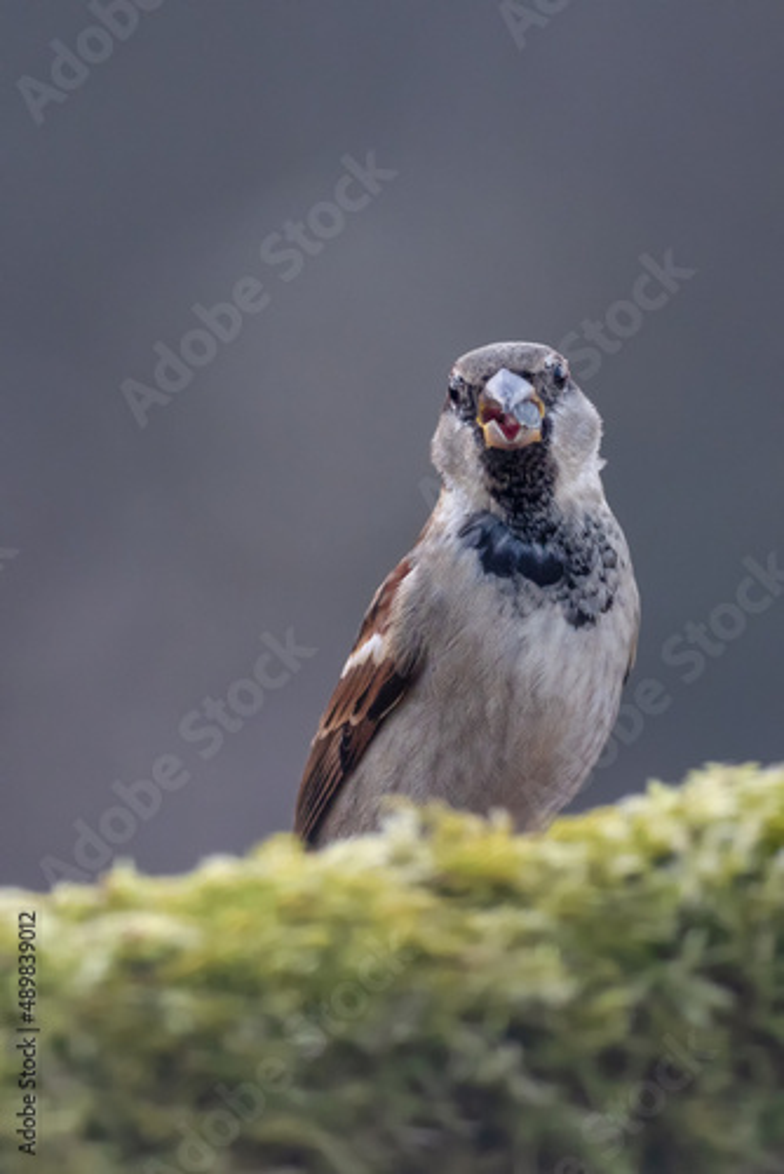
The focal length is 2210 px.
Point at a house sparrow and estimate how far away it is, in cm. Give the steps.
Position in the image: (489, 616)
Edge pixels: (428, 799), (564, 362)
Apparent size = √((564 - 428)² + (799 - 362)²) = 458 px
True size ≈ 8.6 cm
Distance = focal length × true size / apparent size = 2210 × 8.6 / 458 = 41.5 cm
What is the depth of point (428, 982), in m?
0.257
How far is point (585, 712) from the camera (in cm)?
41.3
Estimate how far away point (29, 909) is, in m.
0.263
